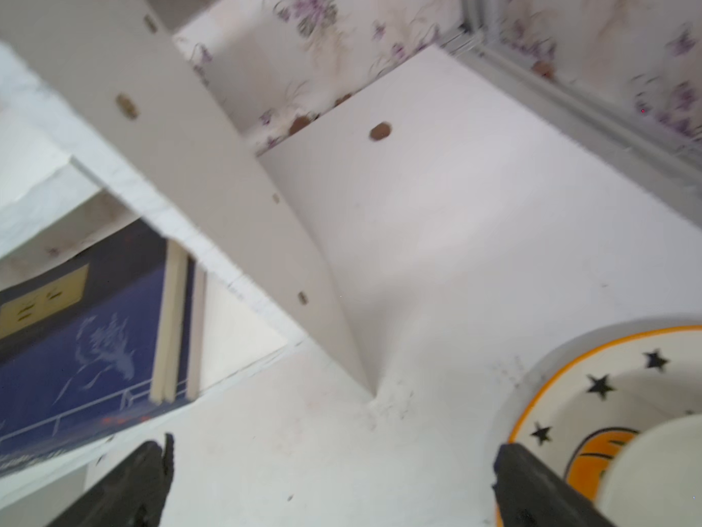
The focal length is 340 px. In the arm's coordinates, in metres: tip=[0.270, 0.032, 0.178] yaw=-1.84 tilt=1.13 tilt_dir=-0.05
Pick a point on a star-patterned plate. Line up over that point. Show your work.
Star-patterned plate: pixel (625, 373)
Where the gripper would land: (437, 501)
Error right in the image ≈ 0.123 m
Error up in the image ≈ 0.057 m
Image right, in the arm's axes = (cos(yaw), sin(yaw)) = (cos(-1.84), sin(-1.84)) = (-0.266, -0.964)
Image up, in the arm's axes = (-sin(yaw), cos(yaw)) = (0.964, -0.266)
Move = error right · image right + error up · image up = 0.123 · (-0.266, -0.964) + 0.057 · (0.964, -0.266) = (0.022, -0.134) m
New position = tip + move = (0.270, 0.032) + (0.022, -0.134) = (0.292, -0.102) m
Length of the move = √(0.022² + (-0.134)²) = 0.136 m
Lined up before moving (within 0.02 m)? 0.136 ≥ 0.02, so no
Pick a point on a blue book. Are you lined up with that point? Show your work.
Blue book: pixel (58, 353)
Where the gripper would land: (437, 501)
Error right in the image ≈ -0.201 m
Error up in the image ≈ 0.071 m
Image right, in the arm's axes = (cos(yaw), sin(yaw)) = (cos(-1.84), sin(-1.84)) = (-0.266, -0.964)
Image up, in the arm's axes = (-sin(yaw), cos(yaw)) = (0.964, -0.266)
Move = error right · image right + error up · image up = -0.201 · (-0.266, -0.964) + 0.071 · (0.964, -0.266) = (0.122, 0.175) m
New position = tip + move = (0.270, 0.032) + (0.122, 0.175) = (0.392, 0.207) m
Length of the move = √(0.122² + 0.175²) = 0.213 m
Lined up (within 0.02 m)? 0.213 ≥ 0.02, so no
